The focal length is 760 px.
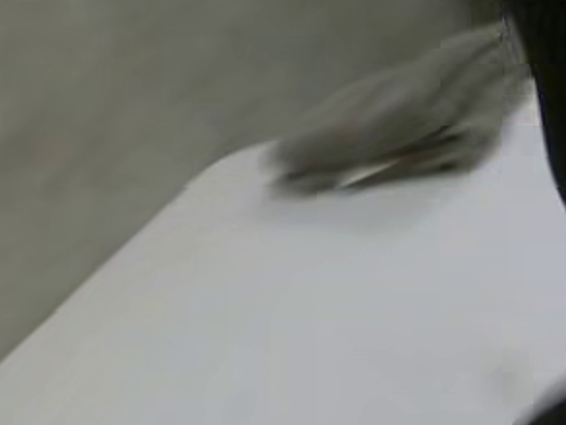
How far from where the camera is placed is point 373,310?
50.8 cm

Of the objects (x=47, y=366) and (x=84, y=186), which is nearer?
(x=47, y=366)

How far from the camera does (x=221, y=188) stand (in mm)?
876

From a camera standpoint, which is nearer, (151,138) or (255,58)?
(151,138)

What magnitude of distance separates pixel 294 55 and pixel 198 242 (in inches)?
19.94

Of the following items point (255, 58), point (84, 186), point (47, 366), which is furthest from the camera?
point (255, 58)

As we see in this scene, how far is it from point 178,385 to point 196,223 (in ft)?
0.992

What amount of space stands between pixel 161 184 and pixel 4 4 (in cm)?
28.2

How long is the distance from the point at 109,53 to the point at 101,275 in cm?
26.9

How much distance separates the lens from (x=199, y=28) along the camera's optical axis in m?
1.012

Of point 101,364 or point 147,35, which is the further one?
point 147,35

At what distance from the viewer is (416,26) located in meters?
1.498

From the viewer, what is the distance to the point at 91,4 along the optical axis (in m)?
0.868

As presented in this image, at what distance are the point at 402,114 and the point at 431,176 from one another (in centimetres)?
6.1

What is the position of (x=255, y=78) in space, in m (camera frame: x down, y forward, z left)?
(-0.195, 1.093, 0.041)

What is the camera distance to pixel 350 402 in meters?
0.439

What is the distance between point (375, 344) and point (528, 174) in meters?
0.192

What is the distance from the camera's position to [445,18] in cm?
160.3

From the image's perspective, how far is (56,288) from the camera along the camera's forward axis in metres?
0.790

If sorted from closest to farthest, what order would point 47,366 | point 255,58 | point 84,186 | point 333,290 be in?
point 333,290 < point 47,366 < point 84,186 < point 255,58

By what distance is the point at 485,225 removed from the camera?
21.40 inches

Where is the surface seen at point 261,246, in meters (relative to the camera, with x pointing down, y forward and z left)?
(0.029, 0.678, 0.020)

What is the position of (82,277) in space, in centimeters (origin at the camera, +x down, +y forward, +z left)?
(7.1, 81.5, 22.0)
